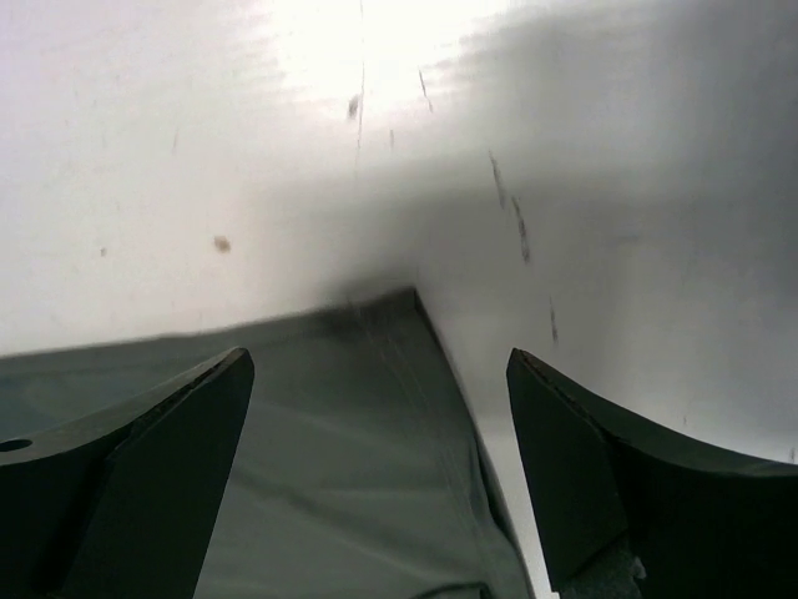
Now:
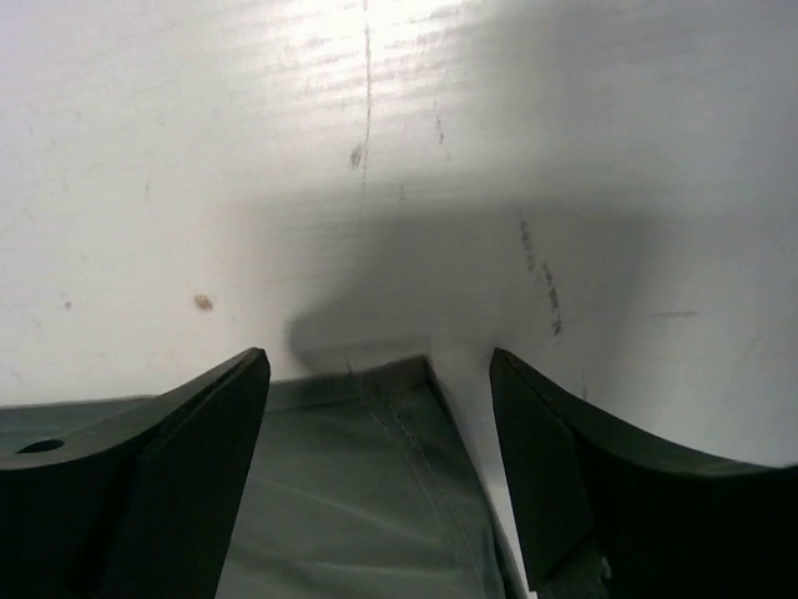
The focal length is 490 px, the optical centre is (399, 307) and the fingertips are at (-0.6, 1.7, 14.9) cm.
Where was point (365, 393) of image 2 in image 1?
[363, 320]
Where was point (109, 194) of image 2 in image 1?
[141, 149]
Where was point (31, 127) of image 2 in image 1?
[76, 90]
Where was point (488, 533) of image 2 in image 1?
[473, 452]
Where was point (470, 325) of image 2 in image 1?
[452, 257]
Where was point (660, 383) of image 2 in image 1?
[617, 300]
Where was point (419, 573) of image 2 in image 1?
[414, 495]
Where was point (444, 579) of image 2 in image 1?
[436, 500]
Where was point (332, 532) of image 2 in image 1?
[334, 457]
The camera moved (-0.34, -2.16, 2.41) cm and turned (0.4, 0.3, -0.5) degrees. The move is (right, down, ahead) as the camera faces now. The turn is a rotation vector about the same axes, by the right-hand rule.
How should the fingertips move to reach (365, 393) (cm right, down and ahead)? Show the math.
Match in image 1: (363, 320)
Lens distortion: small
Without the rotation = (363, 320) rotated by (-0.4, -0.3, 0.5) degrees = (360, 323)
Parallax in y = 323 − 393 = -70 px
Pixels from centre = 323 − 307 = 16 px
Depth = (focal length × move down − pixels from centre × move ahead) ÷ parallax = (490 × (-2.16) − 16 × 2.41) ÷ (-70) = (-1058.4 − 38.56) ÷ (-70) = -1096.96 ÷ (-70) = 15.7 cm
Right of the camera = (x − centre x) × depth ÷ focal length = (365 − 399) × 15.7 ÷ 490 = -1.1 cm
Down from the camera = (y − centre y) × depth ÷ focal length = (393 − 307) × 15.7 ÷ 490 = 2.8 cm
Offset = (right, down, depth) − fingertips = (-1.1, 2.8, 15.7) − (-0.6, 1.7, 14.9) = (-0.5, 1.1, 0.8) cm
Is that point where the fingertips would close? maybe
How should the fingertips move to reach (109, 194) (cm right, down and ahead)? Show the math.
Match in image 1: (141, 149)
Lens distortion: small
Without the rotation = (141, 149) rotated by (-0.4, -0.3, 0.5) degrees = (140, 150)
Parallax in y = 150 − 194 = -44 px
Pixels from centre = 150 − 307 = -157 px
Depth = (focal length × move down − pixels from centre × move ahead) ÷ parallax = (490 × (-2.16) − (-157) × 2.41) ÷ (-44) = (-1058.4 − (-378.37)) ÷ (-44) = -680.03 ÷ (-44) = 15.5 cm
Right of the camera = (x − centre x) × depth ÷ focal length = (109 − 399) × 15.5 ÷ 490 = -9.2 cm
Down from the camera = (y − centre y) × depth ÷ focal length = (194 − 307) × 15.5 ÷ 490 = -3.6 cm
Offset = (right, down, depth) − fingertips = (-9.2, -3.6, 15.5) − (-0.6, 1.7, 14.9) = (-8.6, -5.3, 0.6) cm
Is that point where the fingertips would close? no
